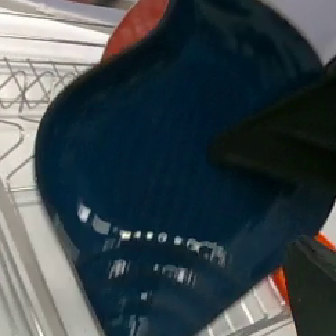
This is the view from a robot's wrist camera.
1. please estimate depth for the blue plate seen at (173, 181)
No need to be exact. Reply in plain English.
The camera is separated from the blue plate seen at (173, 181) by 29 cm.
2. Please tell me the depth of the point at (35, 51) as seen from the camera. No need to be exact. Reply in plain English.
In camera coordinates, the point at (35, 51) has a depth of 66 cm.
3. How far is the point at (264, 23) from where the picture was taken? No need to be exact. Reply in plain English.
The estimated depth of the point at (264, 23) from the camera is 29 cm.
